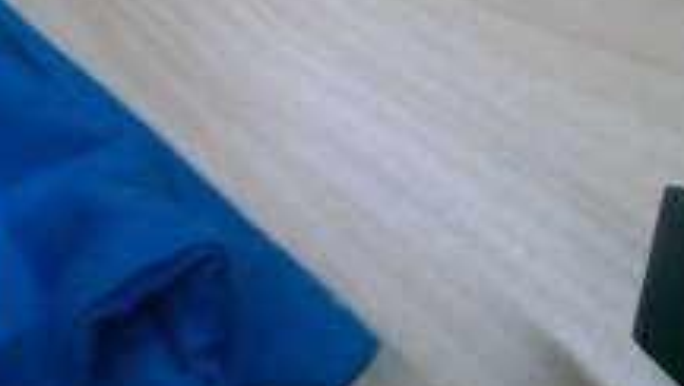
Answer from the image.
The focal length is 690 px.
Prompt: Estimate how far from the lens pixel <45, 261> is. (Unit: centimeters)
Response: 9.6

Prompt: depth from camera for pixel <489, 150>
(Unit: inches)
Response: 5.3

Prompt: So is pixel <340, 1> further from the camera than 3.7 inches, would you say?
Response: Yes

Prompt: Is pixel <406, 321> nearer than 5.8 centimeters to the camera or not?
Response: No

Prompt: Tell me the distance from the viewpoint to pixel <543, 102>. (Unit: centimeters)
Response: 14.0

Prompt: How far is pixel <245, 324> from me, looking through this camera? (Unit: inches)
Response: 3.7

